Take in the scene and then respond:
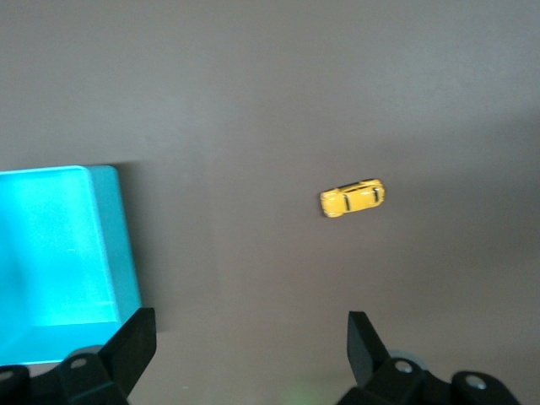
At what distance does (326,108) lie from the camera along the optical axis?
0.545 meters

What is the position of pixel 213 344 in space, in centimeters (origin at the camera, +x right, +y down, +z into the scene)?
(-11.7, 27.3, 64.1)

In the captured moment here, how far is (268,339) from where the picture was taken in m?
0.637

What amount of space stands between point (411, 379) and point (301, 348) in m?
0.589

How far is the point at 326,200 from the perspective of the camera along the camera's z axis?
1.822 ft

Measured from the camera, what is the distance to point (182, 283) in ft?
2.011

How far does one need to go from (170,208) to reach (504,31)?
62.2cm

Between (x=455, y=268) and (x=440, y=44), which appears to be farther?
(x=455, y=268)

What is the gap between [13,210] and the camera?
58.7cm

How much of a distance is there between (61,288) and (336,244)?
0.529m

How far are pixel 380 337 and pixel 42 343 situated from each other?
24.83 inches

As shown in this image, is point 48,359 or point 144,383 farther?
point 144,383

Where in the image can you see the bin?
[102, 254]

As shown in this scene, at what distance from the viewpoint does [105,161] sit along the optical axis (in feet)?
1.857

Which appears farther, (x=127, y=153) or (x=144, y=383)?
(x=144, y=383)

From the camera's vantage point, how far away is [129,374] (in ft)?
0.407

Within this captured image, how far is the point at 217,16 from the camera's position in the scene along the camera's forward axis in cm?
51.5

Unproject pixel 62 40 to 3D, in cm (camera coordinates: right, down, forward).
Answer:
(-33.9, -26.9, 52.4)
